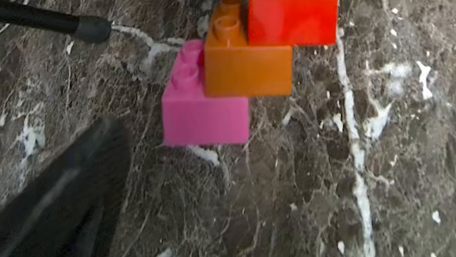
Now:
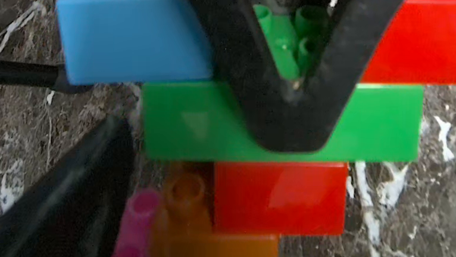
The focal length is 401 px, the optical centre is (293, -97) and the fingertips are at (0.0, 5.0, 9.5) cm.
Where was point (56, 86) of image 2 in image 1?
[77, 33]
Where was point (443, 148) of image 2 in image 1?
[423, 88]
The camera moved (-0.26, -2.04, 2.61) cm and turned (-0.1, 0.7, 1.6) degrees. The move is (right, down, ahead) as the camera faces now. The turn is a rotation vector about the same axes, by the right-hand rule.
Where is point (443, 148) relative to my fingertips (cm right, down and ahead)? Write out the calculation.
In image 1: (423, 88)
Lens distortion: small
Corrected for the turn = (423, 88) rotated by (0.1, -0.7, -1.6) degrees = (423, 83)
Shift in y = 83 − 148 = -65 px
Pixels from centre = 83 − (-97) = 180 px
Depth = (focal length × move down − pixels from centre × move ahead) / shift = (401 × (-2.04) − 180 × 2.61) / (-65) = (-818.04 − 469.8) / (-65) = -1287.84 / (-65) = 19.8 cm
Right of the camera ≈ 7.5 cm
Down from the camera ≈ 11.3 cm
Offset = (right, down, depth) − fingertips = (7.5, 11.3, 19.8) − (0.0, 5.0, 9.5) = (7.5, 6.3, 10.3) cm
Between the fingers? no
